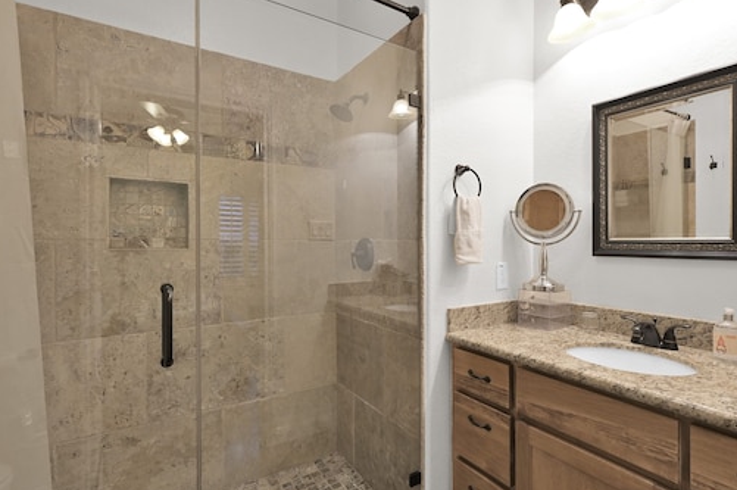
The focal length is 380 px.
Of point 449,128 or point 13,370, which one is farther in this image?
point 449,128

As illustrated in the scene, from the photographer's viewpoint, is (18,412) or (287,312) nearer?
(18,412)

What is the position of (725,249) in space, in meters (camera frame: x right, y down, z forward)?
(1.23, 0.02, 1.19)

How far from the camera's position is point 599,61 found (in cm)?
158

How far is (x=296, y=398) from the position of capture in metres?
1.80

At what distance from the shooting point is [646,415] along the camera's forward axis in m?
0.91

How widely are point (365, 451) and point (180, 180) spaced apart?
55.7 inches

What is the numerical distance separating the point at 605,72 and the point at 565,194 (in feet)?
1.79

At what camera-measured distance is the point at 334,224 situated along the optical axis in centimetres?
173

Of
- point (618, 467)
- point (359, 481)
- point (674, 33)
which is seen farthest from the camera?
point (359, 481)

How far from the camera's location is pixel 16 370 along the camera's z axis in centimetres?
111

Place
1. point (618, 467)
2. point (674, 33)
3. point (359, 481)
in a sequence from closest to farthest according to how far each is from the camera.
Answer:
point (618, 467), point (674, 33), point (359, 481)

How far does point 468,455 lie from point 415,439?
0.77 feet

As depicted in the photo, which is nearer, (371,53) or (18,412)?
(18,412)

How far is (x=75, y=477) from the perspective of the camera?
1.57 m

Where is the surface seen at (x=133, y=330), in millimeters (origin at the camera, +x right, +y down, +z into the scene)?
(-932, 344, 1653)

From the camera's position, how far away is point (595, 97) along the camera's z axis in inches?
62.7

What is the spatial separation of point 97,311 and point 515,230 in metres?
1.78

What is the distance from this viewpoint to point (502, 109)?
69.8 inches

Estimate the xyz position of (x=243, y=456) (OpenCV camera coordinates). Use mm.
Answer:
(-522, 906, 1703)

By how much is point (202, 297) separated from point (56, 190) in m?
0.60

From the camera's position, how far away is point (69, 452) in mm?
1557

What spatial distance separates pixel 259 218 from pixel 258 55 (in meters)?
0.66
